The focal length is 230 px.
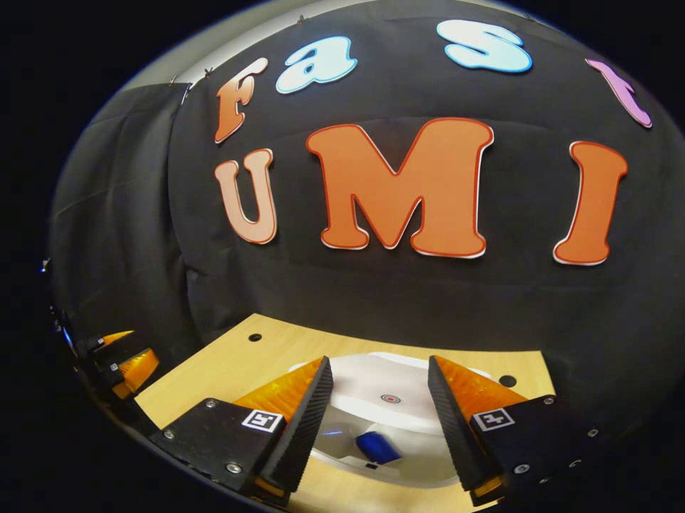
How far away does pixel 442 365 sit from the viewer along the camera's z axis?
115mm

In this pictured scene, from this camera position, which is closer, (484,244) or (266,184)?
(484,244)

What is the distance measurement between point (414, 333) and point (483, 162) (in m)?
0.48

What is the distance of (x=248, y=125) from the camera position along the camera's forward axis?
1.505ft

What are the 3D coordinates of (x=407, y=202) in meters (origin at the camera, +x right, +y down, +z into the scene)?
(0.112, -0.109, 0.379)

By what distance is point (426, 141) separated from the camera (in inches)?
12.28

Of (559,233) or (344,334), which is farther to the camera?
(344,334)

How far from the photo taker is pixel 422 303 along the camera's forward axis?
0.48m

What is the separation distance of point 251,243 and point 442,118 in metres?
0.60

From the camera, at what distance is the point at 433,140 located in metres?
0.30

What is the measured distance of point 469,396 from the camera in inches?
3.04

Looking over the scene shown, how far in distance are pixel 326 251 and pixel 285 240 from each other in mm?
124

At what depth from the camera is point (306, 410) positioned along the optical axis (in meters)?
0.08

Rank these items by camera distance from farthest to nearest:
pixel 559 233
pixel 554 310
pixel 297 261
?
pixel 297 261 > pixel 554 310 > pixel 559 233

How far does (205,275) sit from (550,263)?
40.00 inches

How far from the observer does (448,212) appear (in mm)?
354

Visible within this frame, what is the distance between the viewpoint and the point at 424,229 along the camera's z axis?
1.277 feet

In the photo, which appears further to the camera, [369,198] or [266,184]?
[266,184]

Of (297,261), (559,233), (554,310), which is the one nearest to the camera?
(559,233)

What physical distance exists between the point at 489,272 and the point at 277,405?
1.416 feet

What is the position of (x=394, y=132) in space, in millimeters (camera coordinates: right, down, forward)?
(80, -243, 331)

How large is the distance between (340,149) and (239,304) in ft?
2.40

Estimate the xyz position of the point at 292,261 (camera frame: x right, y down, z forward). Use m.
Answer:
(-0.132, 0.013, 0.593)
